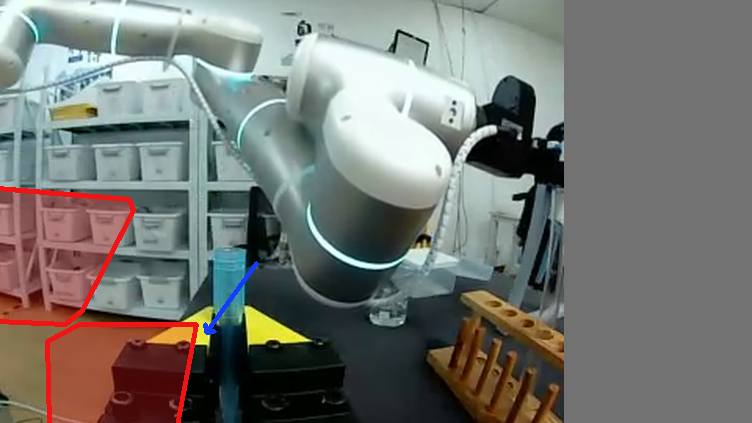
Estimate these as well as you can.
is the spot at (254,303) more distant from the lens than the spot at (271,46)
Nope.
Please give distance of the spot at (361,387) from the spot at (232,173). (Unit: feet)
About 6 feet apart.
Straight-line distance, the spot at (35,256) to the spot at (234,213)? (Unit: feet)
roughly 6 feet
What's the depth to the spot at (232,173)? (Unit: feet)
It's about 6 feet away.
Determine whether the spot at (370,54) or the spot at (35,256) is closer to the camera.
That's the spot at (370,54).
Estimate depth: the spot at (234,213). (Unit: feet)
I'd say 6 feet.
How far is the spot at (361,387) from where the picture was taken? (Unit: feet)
About 1 foot from the camera.
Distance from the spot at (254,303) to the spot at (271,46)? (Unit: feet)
Estimated: 7 feet.
